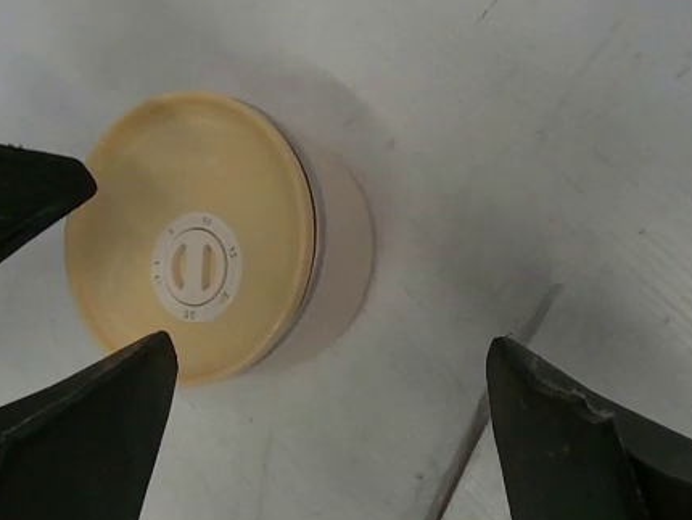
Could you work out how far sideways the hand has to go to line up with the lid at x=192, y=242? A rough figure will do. Should be 6 cm to the left.
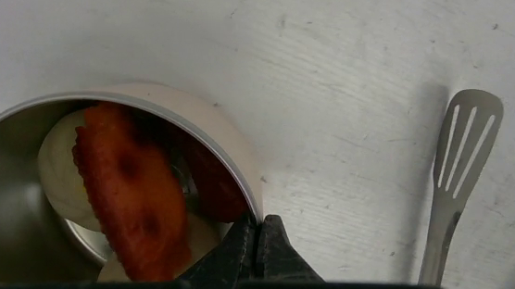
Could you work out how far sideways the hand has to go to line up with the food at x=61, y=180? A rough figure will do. Should be 9 cm to the left.
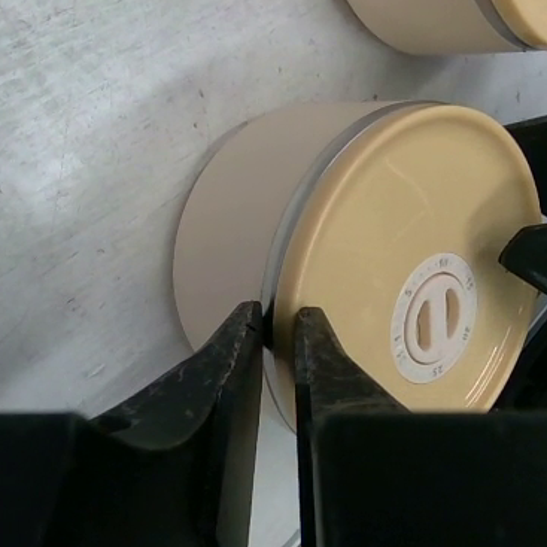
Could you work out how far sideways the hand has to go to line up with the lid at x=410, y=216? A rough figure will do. Should be 4 cm to the right.
